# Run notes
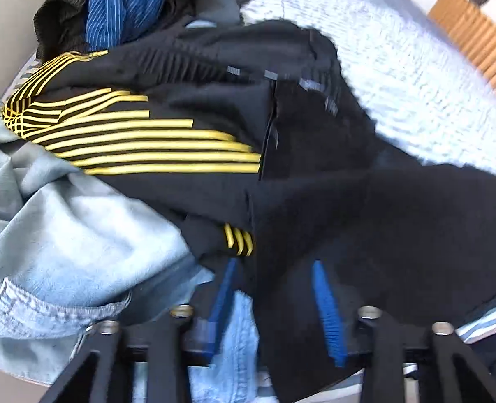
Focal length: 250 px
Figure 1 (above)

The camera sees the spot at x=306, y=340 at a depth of one hundred forty-two millimetres.
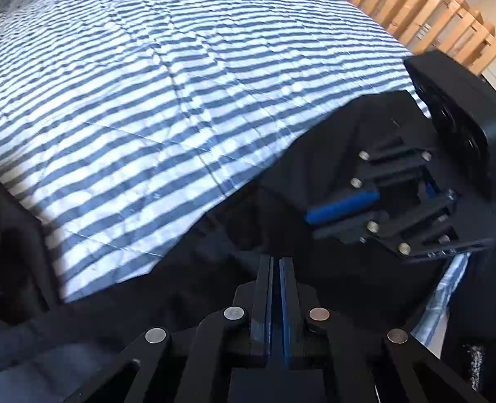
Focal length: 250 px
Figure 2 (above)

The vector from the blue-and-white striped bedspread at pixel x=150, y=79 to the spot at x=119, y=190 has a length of one hundred twenty-two millimetres.
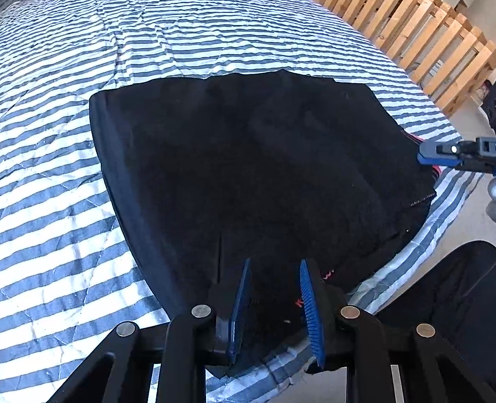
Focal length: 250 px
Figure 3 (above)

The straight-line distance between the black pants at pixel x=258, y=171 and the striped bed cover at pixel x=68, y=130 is one hundred sixty-eight millimetres.
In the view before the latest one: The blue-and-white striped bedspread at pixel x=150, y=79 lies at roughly two hundred eighteen millimetres from the camera.
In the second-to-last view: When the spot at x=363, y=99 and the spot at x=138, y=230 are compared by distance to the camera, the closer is the spot at x=138, y=230.
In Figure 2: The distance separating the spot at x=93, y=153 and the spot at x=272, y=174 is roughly one hundred forty-nine millimetres.
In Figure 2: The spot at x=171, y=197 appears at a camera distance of one hundred seventy-seven millimetres.
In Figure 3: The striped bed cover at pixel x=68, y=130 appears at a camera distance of one hundred sixty-nine millimetres.
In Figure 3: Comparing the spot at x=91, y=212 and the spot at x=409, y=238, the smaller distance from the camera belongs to the spot at x=91, y=212.
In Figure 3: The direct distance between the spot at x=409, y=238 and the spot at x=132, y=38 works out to three hundred eighty-eight millimetres.
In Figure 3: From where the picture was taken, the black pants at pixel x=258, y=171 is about one hundred eighty-eight millimetres away.
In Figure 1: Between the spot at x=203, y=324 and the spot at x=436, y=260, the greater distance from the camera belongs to the spot at x=436, y=260.
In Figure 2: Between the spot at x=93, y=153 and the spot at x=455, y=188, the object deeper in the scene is the spot at x=93, y=153.
